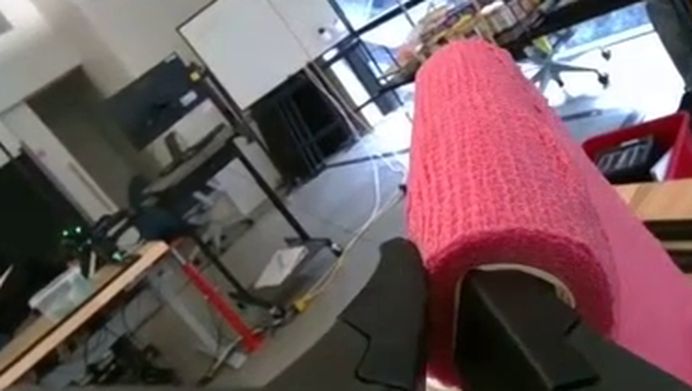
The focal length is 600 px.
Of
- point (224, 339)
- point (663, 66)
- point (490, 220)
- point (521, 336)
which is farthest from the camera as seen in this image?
point (224, 339)

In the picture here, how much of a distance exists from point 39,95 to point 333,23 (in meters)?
2.205

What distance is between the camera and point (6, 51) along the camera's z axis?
4.349m

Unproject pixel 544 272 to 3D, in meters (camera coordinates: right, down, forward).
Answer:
(0.030, 0.012, 0.089)

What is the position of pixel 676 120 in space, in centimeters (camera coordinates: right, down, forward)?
(123.8, -28.2, 215.8)

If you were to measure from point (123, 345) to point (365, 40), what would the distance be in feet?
9.121

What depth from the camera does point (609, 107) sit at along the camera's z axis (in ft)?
9.863

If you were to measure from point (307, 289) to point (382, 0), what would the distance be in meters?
2.247

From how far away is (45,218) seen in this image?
3445mm

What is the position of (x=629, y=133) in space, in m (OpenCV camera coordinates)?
(1.143, -0.251, 2.336)

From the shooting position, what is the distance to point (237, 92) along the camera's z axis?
458.5 cm

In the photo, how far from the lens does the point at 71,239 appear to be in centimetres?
330.7

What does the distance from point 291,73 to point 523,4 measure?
267.1 centimetres

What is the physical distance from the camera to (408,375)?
61 mm

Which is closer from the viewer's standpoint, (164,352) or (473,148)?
(473,148)

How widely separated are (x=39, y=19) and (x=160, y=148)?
1.739 metres

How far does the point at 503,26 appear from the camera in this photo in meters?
2.295

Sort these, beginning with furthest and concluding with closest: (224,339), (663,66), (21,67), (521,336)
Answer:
(21,67) → (224,339) → (663,66) → (521,336)

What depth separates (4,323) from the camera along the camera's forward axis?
3.367 m

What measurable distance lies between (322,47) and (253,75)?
586mm

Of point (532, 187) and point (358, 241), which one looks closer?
point (532, 187)

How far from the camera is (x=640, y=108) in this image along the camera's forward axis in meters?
2.768

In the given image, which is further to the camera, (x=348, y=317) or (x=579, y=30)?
(x=579, y=30)
